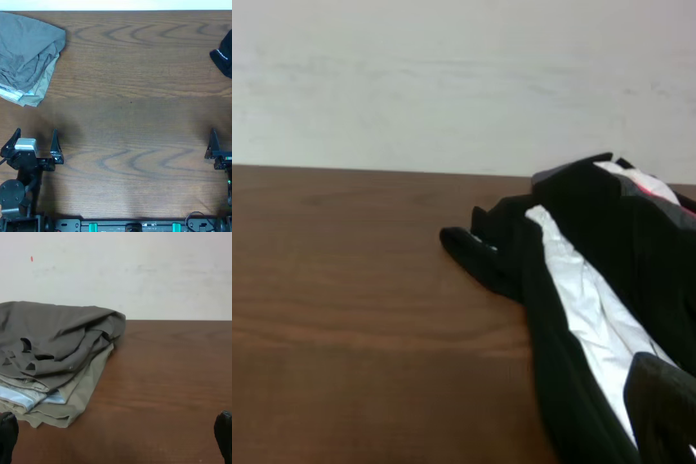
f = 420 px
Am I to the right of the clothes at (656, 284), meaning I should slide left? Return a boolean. false
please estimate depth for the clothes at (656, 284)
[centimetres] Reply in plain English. Its depth is about 35.7 cm.
